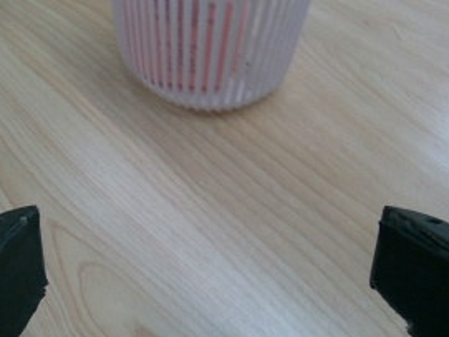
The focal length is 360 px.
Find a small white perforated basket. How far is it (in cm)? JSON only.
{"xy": [211, 75], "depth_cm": 19.9}
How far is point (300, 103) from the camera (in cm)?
23.7
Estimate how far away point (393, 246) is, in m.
0.083
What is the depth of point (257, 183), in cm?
20.5
